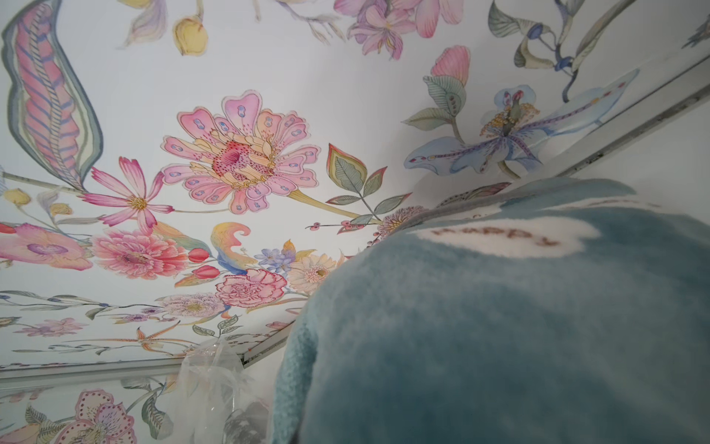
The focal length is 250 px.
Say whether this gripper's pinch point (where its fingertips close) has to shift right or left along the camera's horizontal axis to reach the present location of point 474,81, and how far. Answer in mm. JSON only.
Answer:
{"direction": "right", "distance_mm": 119}

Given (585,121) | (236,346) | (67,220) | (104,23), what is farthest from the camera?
(236,346)

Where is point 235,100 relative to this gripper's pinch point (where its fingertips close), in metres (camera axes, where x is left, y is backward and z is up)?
(0.092, -0.108, 0.136)

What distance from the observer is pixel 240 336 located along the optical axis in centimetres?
66.8

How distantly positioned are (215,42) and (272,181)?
0.434 feet

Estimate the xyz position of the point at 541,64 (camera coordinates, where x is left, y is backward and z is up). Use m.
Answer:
(-0.182, -0.231, 0.129)

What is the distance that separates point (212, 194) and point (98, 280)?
24.7 cm

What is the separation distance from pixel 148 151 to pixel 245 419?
532 millimetres

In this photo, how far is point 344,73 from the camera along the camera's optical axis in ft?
0.668

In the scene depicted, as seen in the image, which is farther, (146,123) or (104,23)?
(146,123)

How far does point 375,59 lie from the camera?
0.200m

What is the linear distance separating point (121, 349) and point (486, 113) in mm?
833

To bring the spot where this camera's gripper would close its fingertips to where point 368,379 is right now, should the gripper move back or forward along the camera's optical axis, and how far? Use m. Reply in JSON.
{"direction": "back", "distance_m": 0.023}

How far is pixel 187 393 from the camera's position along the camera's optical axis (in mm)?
609

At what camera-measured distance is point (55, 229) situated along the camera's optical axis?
0.886 feet

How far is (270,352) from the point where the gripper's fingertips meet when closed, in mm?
680

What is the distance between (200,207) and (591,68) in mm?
432

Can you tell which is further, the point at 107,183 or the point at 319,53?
the point at 107,183

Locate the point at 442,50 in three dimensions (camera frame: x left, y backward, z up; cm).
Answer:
(-7.9, -20.5, 12.5)

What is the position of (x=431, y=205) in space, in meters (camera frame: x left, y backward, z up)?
(-0.127, -0.372, 0.011)

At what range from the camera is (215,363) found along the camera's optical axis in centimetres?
62.4

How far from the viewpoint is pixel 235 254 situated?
375mm

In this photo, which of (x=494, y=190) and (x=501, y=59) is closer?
(x=501, y=59)

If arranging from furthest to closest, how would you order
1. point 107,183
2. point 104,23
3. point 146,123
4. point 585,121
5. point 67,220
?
point 585,121
point 67,220
point 107,183
point 146,123
point 104,23

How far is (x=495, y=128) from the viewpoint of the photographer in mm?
283

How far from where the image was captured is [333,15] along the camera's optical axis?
0.172 metres

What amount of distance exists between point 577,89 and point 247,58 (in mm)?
326
